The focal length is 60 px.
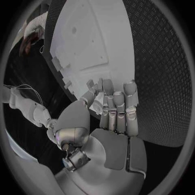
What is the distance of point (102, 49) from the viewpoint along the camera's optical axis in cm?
8.7

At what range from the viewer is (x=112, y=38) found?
72mm

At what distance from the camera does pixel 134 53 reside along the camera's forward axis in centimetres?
7.0

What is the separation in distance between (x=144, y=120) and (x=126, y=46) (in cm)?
18.7

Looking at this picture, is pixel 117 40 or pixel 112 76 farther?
pixel 112 76

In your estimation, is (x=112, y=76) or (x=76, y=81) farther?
(x=76, y=81)

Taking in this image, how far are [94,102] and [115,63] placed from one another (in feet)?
0.510

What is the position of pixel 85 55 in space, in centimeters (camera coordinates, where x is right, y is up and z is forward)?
(-3.0, 7.9, 11.3)

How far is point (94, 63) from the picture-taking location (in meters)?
0.114

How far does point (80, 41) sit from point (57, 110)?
1.229m

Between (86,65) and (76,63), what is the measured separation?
0.128 ft

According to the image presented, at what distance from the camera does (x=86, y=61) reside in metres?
0.122

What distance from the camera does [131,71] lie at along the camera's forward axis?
0.089 meters

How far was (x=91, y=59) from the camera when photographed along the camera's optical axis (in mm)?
112

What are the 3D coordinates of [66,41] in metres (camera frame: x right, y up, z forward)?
(-0.097, 0.135, 0.113)

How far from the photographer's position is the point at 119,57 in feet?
0.286

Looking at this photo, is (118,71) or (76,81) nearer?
(118,71)
